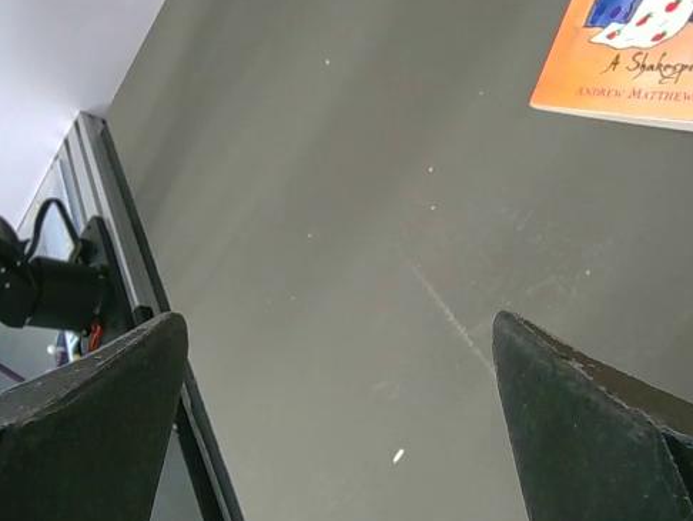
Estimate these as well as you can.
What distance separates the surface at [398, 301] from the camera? ~28.8 centimeters
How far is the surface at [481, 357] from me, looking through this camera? ~24.9 centimeters
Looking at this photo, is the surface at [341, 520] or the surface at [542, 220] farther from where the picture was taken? the surface at [341, 520]
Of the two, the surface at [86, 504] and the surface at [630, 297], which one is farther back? the surface at [630, 297]
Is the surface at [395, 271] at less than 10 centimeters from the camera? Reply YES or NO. NO
